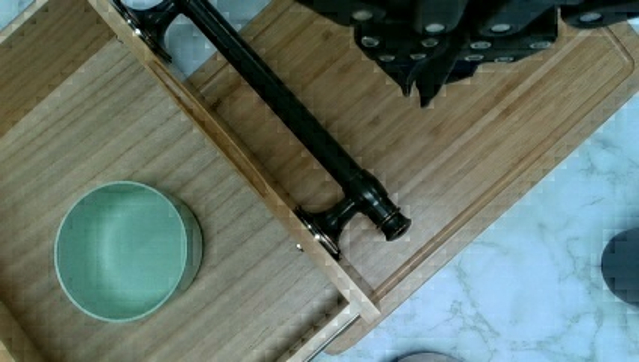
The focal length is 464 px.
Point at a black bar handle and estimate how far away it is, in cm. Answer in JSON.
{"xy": [294, 119], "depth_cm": 36.7}
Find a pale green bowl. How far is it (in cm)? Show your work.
Position in the image: (124, 249)
Endpoints: (88, 194), (163, 303)
Apparent size = sqrt((163 - 88)^2 + (303 - 194)^2) = 132 px
True size: about 11.1 cm
Depth = focal length * true size / apparent size = 464 * 11.1 / 132 = 39.0 cm
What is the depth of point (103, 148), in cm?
43.8
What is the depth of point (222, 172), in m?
0.424
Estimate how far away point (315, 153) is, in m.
0.365
